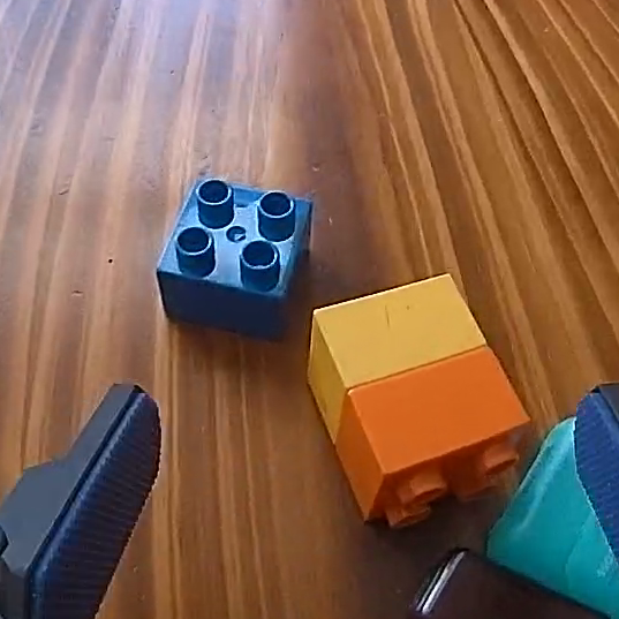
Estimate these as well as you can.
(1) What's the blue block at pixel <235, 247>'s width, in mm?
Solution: Around 31 millimetres.
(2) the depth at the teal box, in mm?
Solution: Around 129 millimetres.
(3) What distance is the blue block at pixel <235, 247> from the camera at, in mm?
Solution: Around 165 millimetres.
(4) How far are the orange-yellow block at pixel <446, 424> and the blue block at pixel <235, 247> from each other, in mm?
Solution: Around 67 millimetres.
